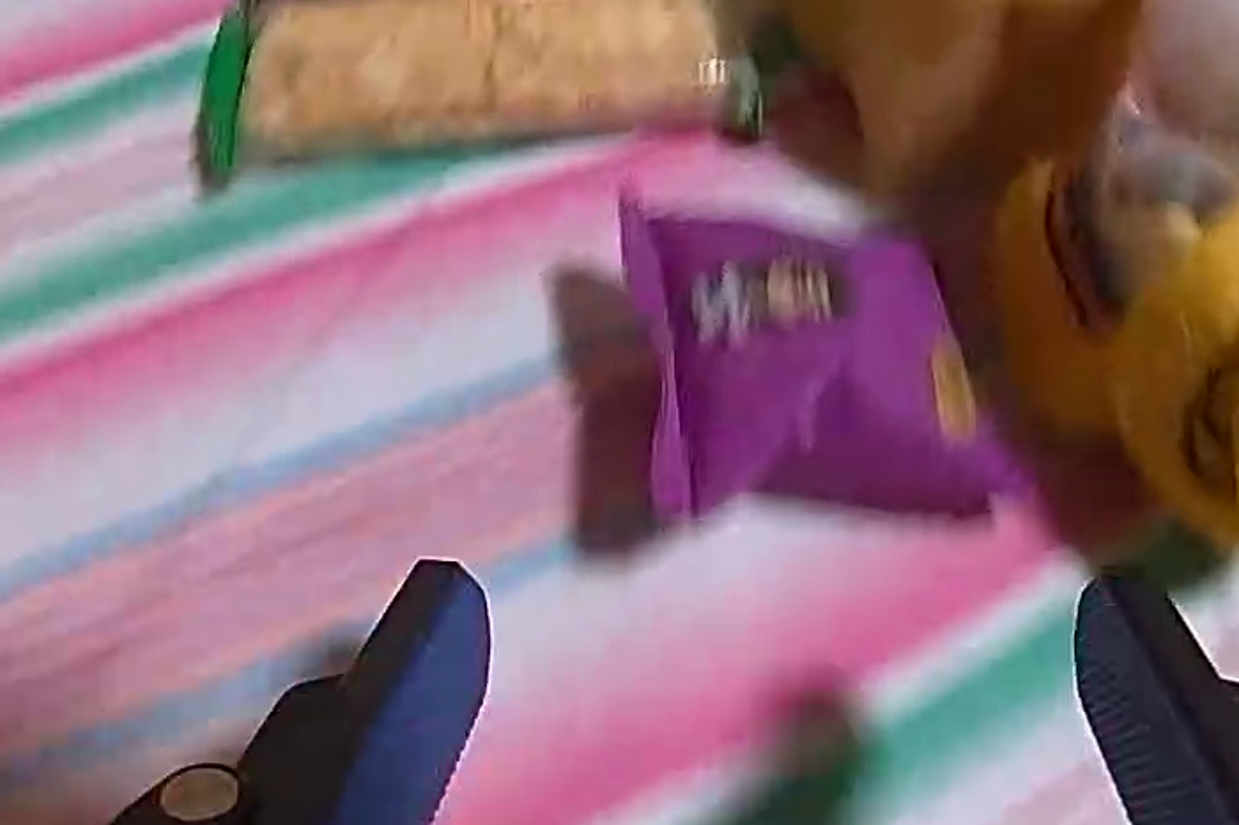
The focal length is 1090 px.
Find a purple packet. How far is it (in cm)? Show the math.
Position in the image: (808, 362)
Edges: (818, 237), (821, 499)
Apparent span = √((821 − 818)² + (499 − 237)²) = 262 px
True span ≈ 3.9 cm
Depth = focal length × true span ÷ apparent span = 1090 × 3.9 ÷ 262 = 16.2 cm
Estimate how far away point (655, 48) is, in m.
0.202
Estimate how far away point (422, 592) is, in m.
0.111
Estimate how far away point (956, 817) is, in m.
0.142
